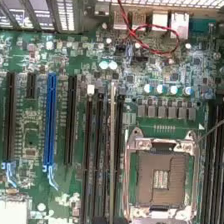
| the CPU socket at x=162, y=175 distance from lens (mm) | 339 |
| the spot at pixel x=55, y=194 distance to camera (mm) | 327 |
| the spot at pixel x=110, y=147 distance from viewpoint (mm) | 332 |
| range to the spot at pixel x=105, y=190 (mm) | 331 |
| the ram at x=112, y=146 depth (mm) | 329 |
